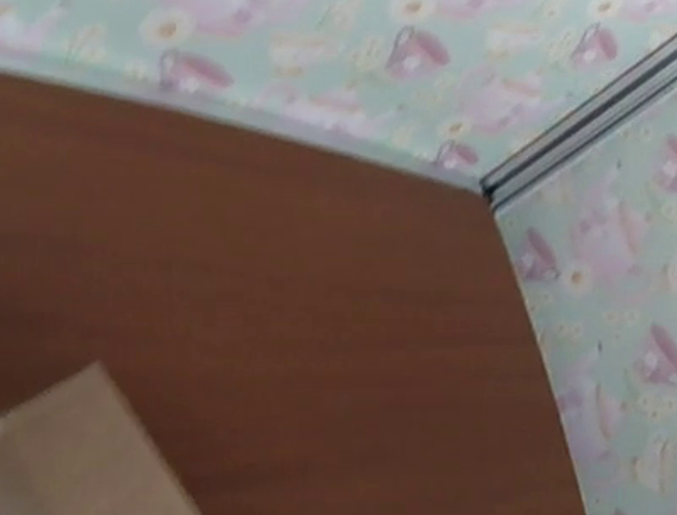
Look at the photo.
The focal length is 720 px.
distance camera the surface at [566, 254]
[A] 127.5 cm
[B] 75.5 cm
B
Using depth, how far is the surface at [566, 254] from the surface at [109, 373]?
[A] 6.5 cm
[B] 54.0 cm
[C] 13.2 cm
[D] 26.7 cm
B
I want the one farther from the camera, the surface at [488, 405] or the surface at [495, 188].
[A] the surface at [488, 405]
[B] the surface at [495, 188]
B
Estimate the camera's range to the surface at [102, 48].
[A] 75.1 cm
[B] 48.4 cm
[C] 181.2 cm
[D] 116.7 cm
B
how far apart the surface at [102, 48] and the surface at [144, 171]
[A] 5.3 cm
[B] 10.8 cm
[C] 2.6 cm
B
